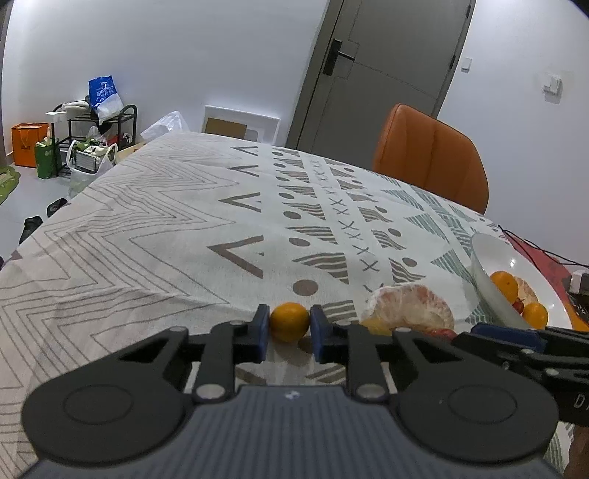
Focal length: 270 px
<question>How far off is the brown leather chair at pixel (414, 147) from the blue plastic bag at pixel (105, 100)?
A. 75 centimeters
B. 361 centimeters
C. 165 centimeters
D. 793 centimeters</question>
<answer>C.</answer>
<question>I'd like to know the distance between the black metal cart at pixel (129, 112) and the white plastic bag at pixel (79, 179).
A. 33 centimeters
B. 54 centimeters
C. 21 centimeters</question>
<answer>B.</answer>
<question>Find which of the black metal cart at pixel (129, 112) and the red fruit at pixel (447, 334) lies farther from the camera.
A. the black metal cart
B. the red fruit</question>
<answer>A.</answer>
